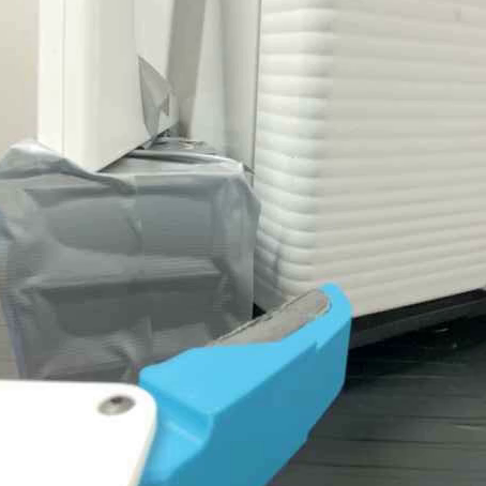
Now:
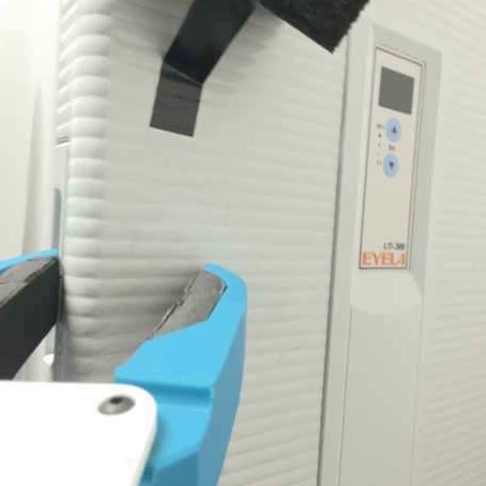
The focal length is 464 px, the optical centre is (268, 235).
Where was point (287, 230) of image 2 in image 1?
out of view
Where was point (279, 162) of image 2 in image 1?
out of view
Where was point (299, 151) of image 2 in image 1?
out of view
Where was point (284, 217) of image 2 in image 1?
out of view
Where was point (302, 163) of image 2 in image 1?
out of view
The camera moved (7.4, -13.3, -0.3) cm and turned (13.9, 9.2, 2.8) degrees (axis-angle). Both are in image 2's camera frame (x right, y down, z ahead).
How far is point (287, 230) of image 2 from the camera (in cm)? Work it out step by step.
Match in image 1: out of view, so can't triangulate
Estimated depth ≈ 14.7 cm
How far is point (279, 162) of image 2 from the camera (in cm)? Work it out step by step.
Match in image 1: out of view, so can't triangulate
Estimated depth ≈ 14.4 cm
